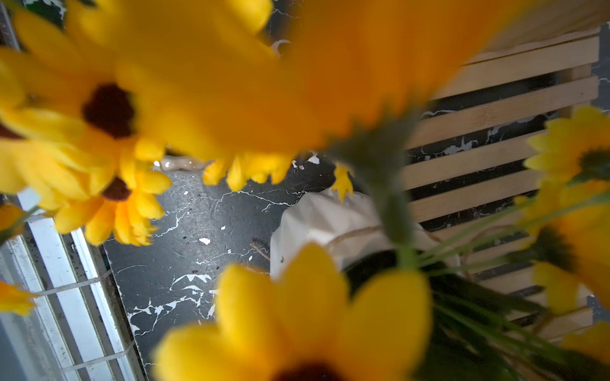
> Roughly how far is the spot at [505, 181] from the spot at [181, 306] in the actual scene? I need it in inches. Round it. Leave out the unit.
13
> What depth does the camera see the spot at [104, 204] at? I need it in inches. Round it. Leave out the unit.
3
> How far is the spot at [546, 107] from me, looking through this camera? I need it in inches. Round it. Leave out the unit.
7
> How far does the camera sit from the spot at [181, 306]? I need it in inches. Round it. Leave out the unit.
8
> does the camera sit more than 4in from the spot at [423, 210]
Yep.
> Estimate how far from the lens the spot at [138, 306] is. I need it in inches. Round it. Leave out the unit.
8
